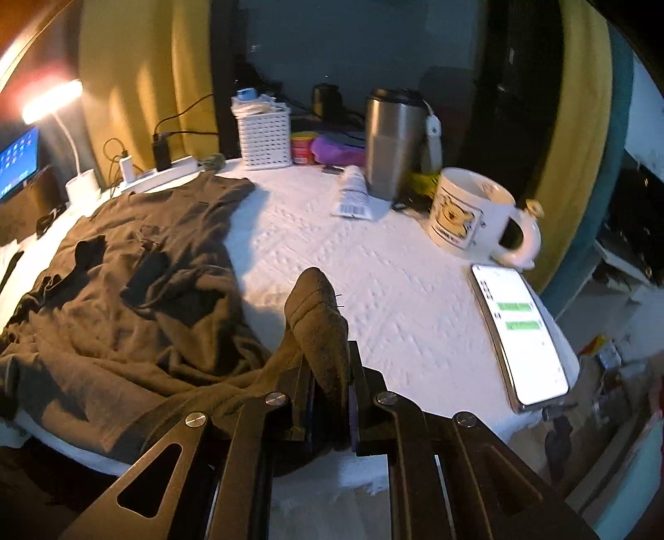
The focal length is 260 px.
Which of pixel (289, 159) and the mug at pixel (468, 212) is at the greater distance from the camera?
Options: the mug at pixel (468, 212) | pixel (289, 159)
pixel (289, 159)
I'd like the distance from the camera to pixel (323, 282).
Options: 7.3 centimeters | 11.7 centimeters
11.7 centimeters
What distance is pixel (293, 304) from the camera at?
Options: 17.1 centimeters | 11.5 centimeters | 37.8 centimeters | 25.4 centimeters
11.5 centimeters
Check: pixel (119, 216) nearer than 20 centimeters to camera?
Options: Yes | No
No
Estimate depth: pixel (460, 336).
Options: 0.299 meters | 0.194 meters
0.194 meters
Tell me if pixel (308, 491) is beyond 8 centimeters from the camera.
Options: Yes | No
Yes
